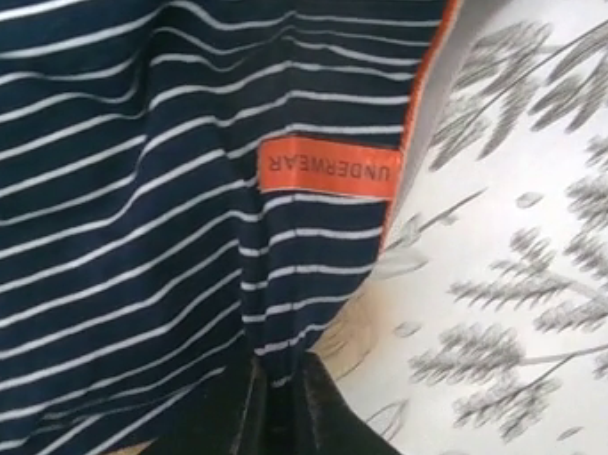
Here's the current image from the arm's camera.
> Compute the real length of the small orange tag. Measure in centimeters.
Measured end to end, the small orange tag is approximately 2.7 cm.
